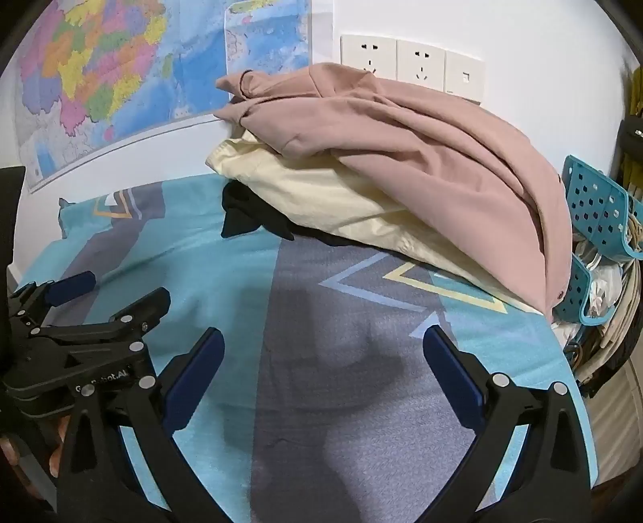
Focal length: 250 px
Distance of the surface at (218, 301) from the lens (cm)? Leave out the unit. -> 23.3
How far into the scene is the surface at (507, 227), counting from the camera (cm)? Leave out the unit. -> 18.6
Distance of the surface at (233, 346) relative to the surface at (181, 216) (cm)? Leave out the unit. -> 29.2
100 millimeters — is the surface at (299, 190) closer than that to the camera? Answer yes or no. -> no
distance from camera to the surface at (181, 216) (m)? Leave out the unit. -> 0.381
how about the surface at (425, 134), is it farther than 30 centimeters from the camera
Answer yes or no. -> no
